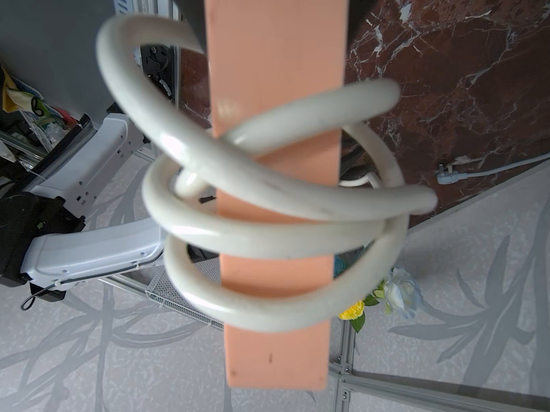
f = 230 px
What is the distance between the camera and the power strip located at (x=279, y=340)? 65 millimeters.
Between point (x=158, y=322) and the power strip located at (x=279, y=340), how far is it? 690 millimeters.
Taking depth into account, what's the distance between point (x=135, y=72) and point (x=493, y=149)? 594 millimeters.
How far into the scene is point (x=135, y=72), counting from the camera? 57 millimeters.
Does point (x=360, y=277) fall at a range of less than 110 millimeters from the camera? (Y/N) Y.
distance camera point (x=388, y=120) 457 millimeters.
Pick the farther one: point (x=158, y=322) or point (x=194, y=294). Point (x=158, y=322).
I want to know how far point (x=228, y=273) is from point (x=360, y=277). 34 millimeters.
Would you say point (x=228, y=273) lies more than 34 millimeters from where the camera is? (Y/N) Y.
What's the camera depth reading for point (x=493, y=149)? 439 millimeters.
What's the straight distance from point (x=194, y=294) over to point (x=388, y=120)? 501 millimeters.
